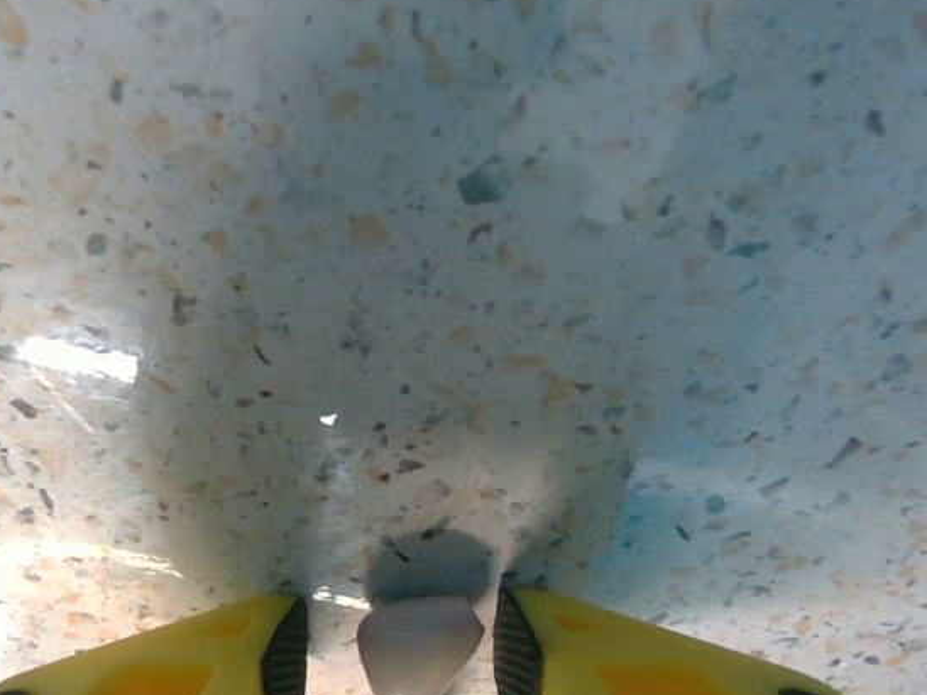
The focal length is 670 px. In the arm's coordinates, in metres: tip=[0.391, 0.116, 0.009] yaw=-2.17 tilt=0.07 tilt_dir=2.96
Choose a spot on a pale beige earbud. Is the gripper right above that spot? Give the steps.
Pale beige earbud: pixel (416, 660)
Spot straight below the gripper: (397, 619)
Offset right in the picture ≈ 0.002 m
Offset up in the picture ≈ 0.004 m
Picture right, in the arm's axes = (cos(yaw), sin(yaw)) = (cos(-2.17), sin(-2.17)) = (-0.564, -0.826)
Picture up, in the arm's axes = (-sin(yaw), cos(yaw)) = (0.826, -0.564)
Move = offset right × picture right + offset up × picture up = 0.002 × (-0.564, -0.826) + 0.004 × (0.826, -0.564) = (0.002, -0.004) m
New position = tip + move = (0.391, 0.116) + (0.002, -0.004) = (0.393, 0.112) m
Distance to move = √(0.002² + (-0.004)²) = 0.004 m
Lined up (within 0.02 m)? 0.004 < 0.02, so yes
